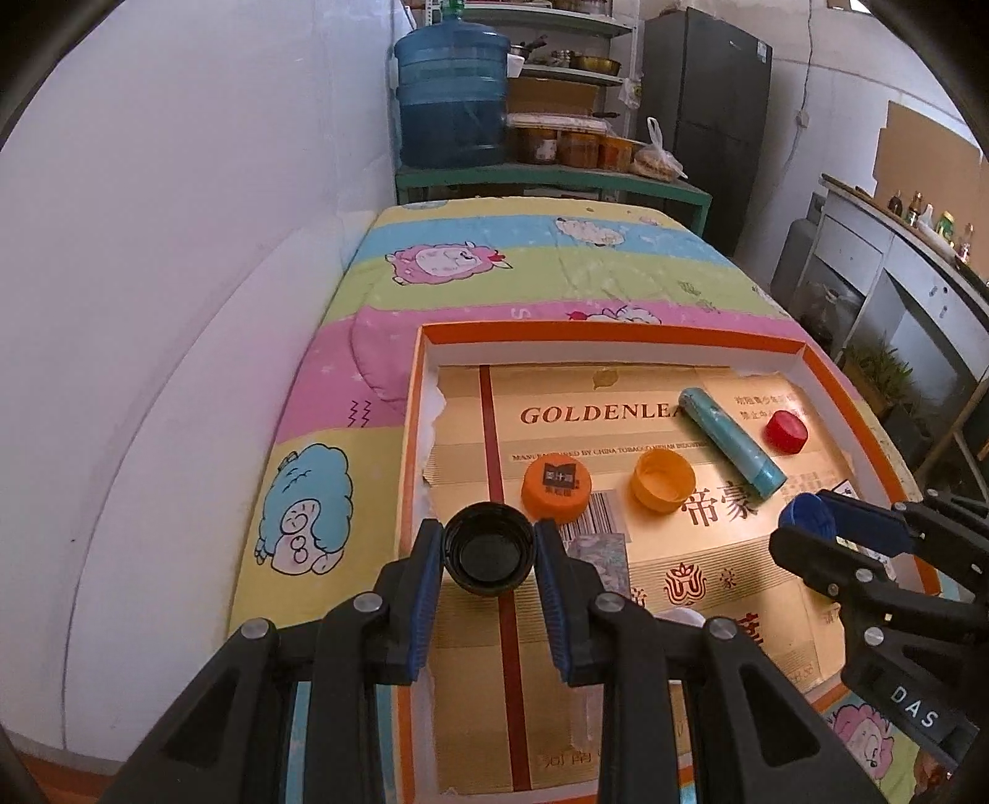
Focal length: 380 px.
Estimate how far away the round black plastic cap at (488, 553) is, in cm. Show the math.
Actual span ≈ 3.2 cm
Opposite edges: (488, 501), (488, 597)
Span in pixels = 597 − 501 = 96 px
Distance from the camera = focal length × actual span ÷ span in pixels = 380 × 3.2 ÷ 96 = 12.7 cm
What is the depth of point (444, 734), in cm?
10.4
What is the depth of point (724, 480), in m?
0.171
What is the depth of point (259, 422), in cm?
19.3
